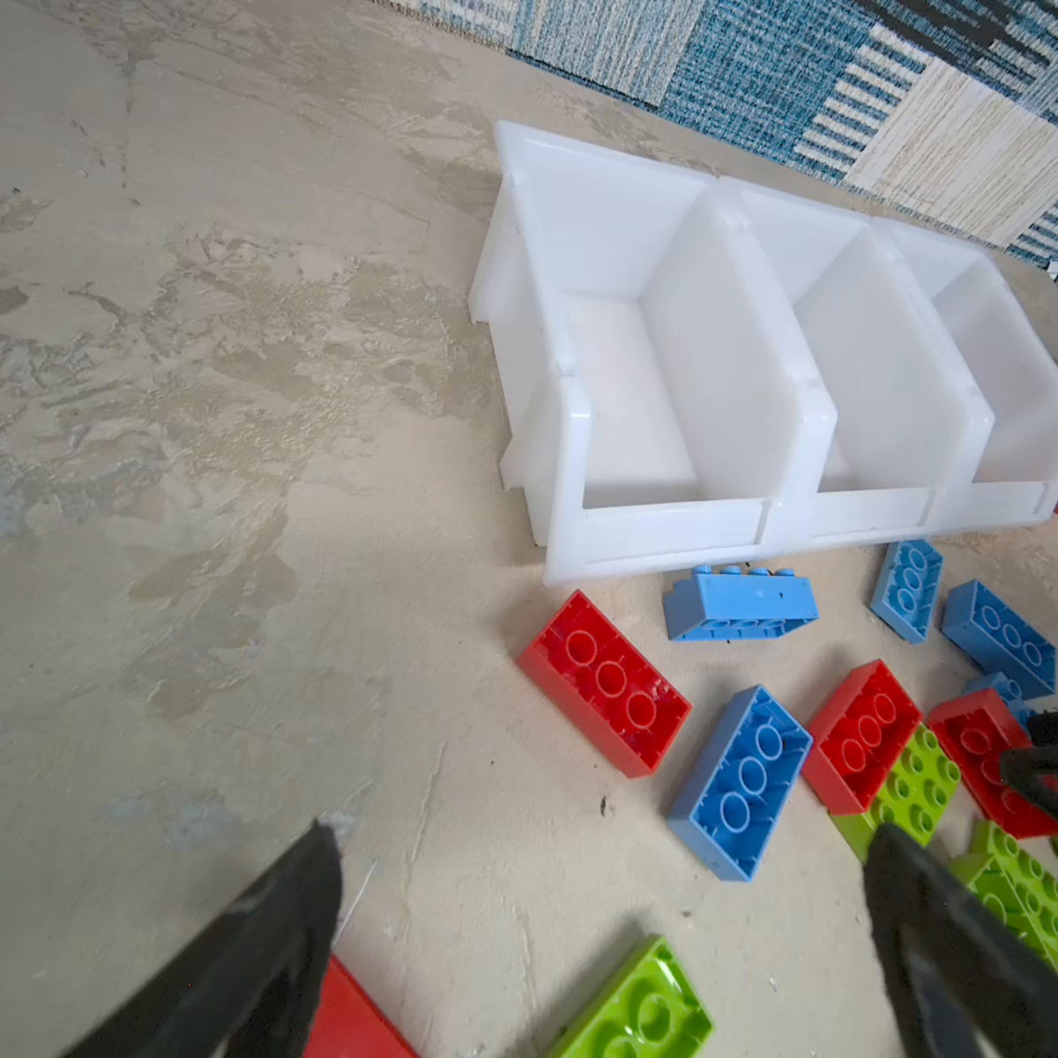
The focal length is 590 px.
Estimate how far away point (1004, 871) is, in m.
0.26
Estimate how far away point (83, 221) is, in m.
0.24
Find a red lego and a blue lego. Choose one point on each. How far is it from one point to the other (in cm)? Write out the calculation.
Red lego: at (585, 666), depth ≈ 22.7 cm
Blue lego: at (733, 799), depth ≈ 23.2 cm
Gap in the image plane ≈ 7.6 cm
Depth gap = 23.2 - 22.7 = 0.5 cm
Total distance = sqrt(gap in the image plane^2 + depth gap^2) = sqrt(7.6^2 + 0.5^2) = 7.6 cm
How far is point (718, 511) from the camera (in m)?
0.26
